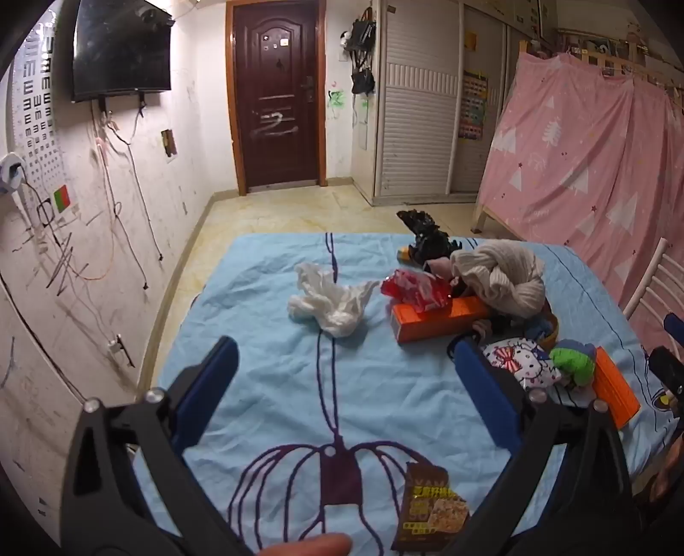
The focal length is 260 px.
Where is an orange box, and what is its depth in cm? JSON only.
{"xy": [440, 319], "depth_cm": 20.9}
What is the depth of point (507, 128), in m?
1.377
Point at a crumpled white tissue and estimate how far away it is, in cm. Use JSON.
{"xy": [331, 301], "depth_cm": 22.8}
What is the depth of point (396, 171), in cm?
208.6
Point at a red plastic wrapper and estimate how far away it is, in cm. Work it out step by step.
Pixel: (414, 289)
Endpoints: (387, 277), (449, 303)
Size in pixels = sqrt((449 - 387)^2 + (303 - 277)^2) = 67 px
True size: about 6.1 cm
Depth = focal length * true size / size in pixels = 260 * 6.1 / 67 = 23.7 cm
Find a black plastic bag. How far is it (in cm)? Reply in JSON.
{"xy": [428, 235], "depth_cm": 26.7}
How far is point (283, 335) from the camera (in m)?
0.220
